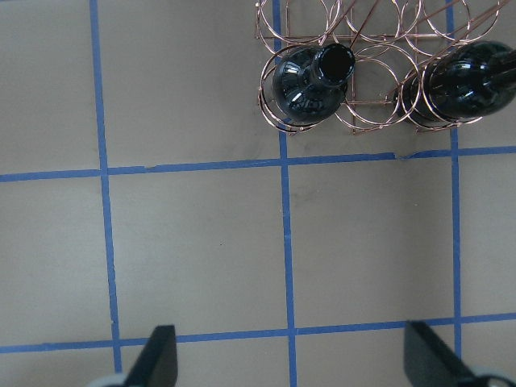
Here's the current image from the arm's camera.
Operator: Estimate how far the bottle at <325, 66> sits to the left or right of the gripper tips.
Robot: 0.033 m right
Operator: The bottle at <325, 66>: does the gripper go up or down in its camera picture to point straight at it?
Robot: up
Operator: How far must you still advance to be level with the bottle at <325, 66>?
Robot: 0.113 m
